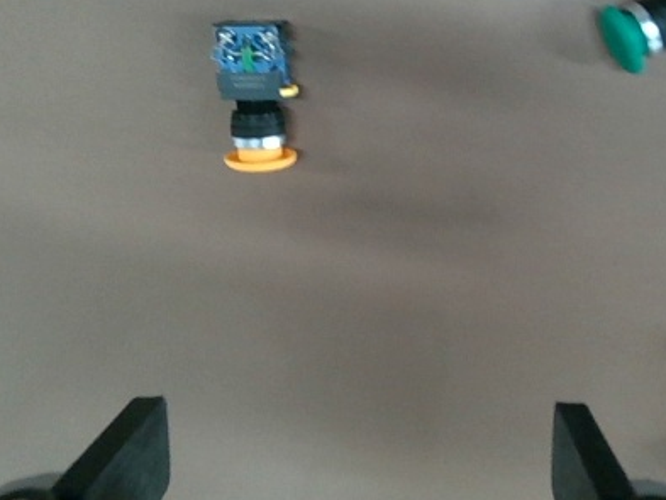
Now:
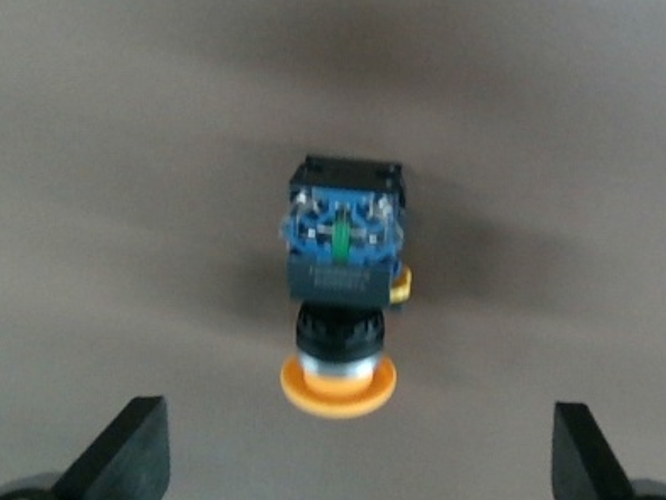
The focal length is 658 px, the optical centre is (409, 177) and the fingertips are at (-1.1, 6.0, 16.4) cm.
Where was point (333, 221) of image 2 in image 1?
[241, 47]
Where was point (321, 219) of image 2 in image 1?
[234, 47]
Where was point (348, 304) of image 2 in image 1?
[256, 98]
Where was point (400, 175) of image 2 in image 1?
[283, 24]
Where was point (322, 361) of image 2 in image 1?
[246, 139]
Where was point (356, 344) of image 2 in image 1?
[265, 126]
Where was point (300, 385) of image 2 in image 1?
[237, 159]
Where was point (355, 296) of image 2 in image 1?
[259, 92]
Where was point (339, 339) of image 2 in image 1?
[254, 123]
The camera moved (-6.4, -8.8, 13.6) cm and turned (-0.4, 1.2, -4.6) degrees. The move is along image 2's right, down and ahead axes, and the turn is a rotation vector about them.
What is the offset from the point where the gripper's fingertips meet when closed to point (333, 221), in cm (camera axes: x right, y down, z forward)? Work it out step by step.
Match in image 1: (241, 47)
Lens distortion: small
Corrected for the turn = (241, 47) rotated by (0.4, -1.2, 4.6) degrees = (237, 28)
Parallax in y = 28 - 221 = -193 px
Pixels from centre = 28 - 177 = -149 px
Depth = (focal length * move down - pixels from centre * move ahead) / parallax = (658 * (-8.8) - (-149) * 13.6) / (-193) = (-5790.4 - (-2026.4)) / (-193) = -3764 / (-193) = 19.5 cm
Right of the camera = (x - centre x) * depth / focal length = (333 - 409) * 19.5 / 658 = -2.3 cm
Down from the camera = (y - centre y) * depth / focal length = (221 - 177) * 19.5 / 658 = 1.3 cm
Offset = (right, down, depth) - fingertips = (-2.3, 1.3, 19.5) - (-1.1, 6.0, 16.4) = (-1.2, -4.7, 3.1) cm
Between the fingers? no
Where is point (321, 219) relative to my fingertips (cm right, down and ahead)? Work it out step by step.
Match in image 1: (234, 47)
Lens distortion: small
Corrected for the turn = (234, 47) rotated by (0.4, -1.2, 4.6) degrees = (230, 27)
Parallax in y = 27 - 219 = -192 px
Pixels from centre = 27 - 177 = -150 px
Depth = (focal length * move down - pixels from centre * move ahead) / parallax = (658 * (-8.8) - (-150) * 13.6) / (-192) = (-5790.4 - (-2040)) / (-192) = -3750.4 / (-192) = 19.5 cm
Right of the camera = (x - centre x) * depth / focal length = (321 - 409) * 19.5 / 658 = -2.6 cm
Down from the camera = (y - centre y) * depth / focal length = (219 - 177) * 19.5 / 658 = 1.2 cm
Offset = (right, down, depth) - fingertips = (-2.6, 1.2, 19.5) - (-1.1, 6.0, 16.4) = (-1.5, -4.8, 3.1) cm
Between the fingers? no
